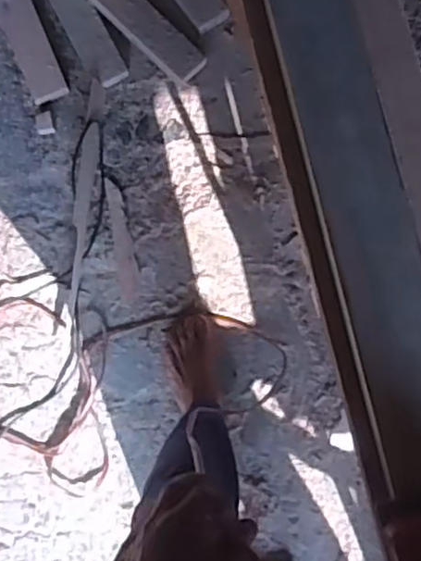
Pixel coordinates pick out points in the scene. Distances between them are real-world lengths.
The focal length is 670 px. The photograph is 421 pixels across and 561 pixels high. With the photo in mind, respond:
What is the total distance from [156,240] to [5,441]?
0.474m

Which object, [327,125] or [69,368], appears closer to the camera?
[327,125]

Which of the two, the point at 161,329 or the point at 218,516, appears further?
the point at 161,329

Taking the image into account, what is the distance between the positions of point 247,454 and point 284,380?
150 millimetres

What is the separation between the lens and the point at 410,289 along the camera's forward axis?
557mm

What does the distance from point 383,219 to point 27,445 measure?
35.79 inches

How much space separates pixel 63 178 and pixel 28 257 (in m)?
0.171

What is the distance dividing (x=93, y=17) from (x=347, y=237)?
936 millimetres

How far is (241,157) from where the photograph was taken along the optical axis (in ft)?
4.205

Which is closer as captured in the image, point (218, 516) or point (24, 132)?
point (218, 516)

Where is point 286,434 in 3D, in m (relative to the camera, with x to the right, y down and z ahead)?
(0.137, 0.280, 1.244)

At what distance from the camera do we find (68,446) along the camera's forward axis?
124.1 cm

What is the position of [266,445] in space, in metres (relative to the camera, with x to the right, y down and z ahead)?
(0.100, 0.301, 1.245)

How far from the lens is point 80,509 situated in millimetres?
1245

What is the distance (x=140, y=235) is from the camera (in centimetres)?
127.6

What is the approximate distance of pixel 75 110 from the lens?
1303 millimetres

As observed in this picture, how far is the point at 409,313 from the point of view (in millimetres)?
557

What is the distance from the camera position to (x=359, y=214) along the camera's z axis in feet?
1.861

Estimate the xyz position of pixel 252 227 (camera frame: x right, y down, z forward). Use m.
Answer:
(0.078, -0.100, 1.264)

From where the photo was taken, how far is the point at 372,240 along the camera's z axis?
0.565 meters

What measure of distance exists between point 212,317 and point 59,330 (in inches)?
11.37
